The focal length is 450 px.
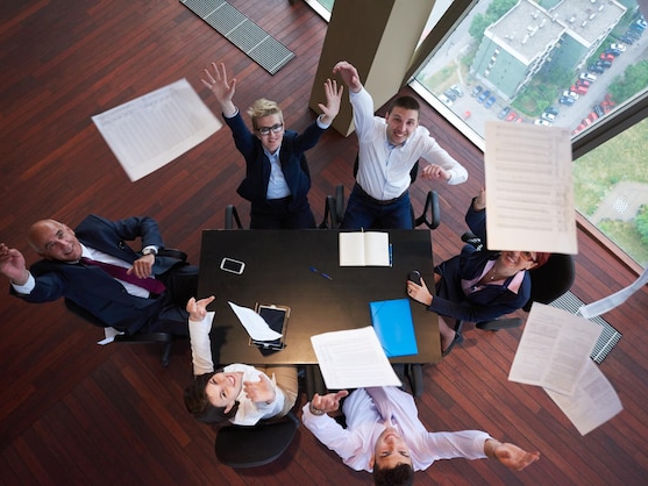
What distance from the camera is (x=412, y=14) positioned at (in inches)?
110

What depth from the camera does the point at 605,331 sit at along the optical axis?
3.18 metres

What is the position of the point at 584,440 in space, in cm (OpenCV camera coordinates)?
(166, 126, 289)

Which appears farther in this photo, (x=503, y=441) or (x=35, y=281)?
(x=503, y=441)

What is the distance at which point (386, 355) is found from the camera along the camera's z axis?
208 cm

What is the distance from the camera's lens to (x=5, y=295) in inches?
122

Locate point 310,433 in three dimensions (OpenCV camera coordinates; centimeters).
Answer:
(-9, 119, 280)

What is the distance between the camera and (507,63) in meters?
3.14

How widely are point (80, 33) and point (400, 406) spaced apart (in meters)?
4.02

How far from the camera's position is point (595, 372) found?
1.82 m

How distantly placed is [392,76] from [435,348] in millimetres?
2174

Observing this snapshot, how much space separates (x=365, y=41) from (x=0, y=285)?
9.73 feet

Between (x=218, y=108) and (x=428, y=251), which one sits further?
(x=218, y=108)

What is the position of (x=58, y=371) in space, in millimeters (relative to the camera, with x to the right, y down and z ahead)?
(-1730, 838, 2920)

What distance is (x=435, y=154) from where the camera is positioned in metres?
2.53

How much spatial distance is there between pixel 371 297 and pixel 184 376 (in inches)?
58.7

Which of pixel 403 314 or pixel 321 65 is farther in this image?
pixel 321 65

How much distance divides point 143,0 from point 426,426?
4279 mm

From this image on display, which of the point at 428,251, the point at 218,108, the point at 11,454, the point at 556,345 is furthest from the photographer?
the point at 218,108

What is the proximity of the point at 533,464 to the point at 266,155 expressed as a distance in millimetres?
2498

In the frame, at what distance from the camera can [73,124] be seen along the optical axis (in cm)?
363

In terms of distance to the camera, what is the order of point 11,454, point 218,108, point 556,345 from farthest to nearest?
point 218,108, point 11,454, point 556,345

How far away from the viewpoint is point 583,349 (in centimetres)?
182
